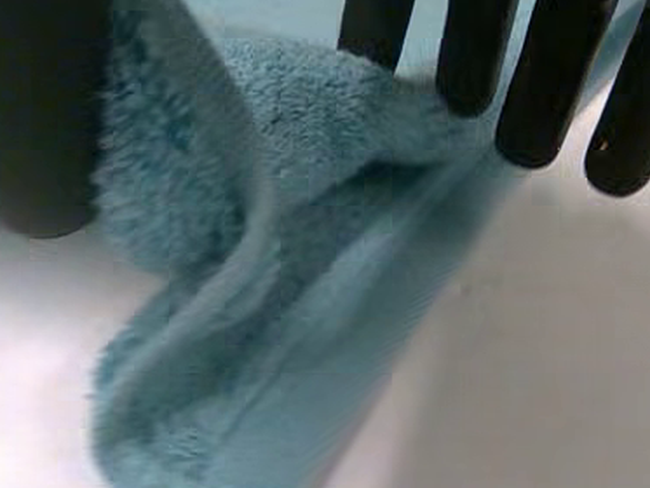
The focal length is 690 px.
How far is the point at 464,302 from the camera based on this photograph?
149 mm

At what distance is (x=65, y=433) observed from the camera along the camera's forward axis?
12.6cm

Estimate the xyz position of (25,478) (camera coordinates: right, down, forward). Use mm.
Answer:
(-49, 39, 119)

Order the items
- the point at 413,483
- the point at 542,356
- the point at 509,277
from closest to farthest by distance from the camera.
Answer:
the point at 413,483 < the point at 542,356 < the point at 509,277

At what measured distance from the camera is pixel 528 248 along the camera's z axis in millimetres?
164

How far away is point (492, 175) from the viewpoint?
19.4 centimetres

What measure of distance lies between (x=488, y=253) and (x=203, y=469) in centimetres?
8.4

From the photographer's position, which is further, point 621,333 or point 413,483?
point 621,333

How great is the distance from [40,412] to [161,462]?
1.14 inches

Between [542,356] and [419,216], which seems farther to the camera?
[419,216]

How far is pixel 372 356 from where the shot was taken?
13.6 centimetres

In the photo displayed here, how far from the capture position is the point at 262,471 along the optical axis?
0.377ft

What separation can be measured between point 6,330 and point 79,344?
0.73 inches

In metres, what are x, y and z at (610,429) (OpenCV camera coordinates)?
(0.050, 0.033, 0.117)

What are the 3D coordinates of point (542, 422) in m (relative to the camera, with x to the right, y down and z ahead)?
(0.039, 0.032, 0.120)

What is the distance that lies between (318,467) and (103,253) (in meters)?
0.085

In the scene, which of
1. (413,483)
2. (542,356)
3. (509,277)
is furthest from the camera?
(509,277)

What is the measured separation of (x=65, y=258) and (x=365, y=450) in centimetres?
9.3

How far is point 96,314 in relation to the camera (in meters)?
0.153

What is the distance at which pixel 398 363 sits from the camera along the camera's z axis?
135 millimetres

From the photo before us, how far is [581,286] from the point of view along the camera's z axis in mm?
151

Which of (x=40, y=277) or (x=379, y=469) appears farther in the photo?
(x=40, y=277)

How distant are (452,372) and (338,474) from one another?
1.23 inches
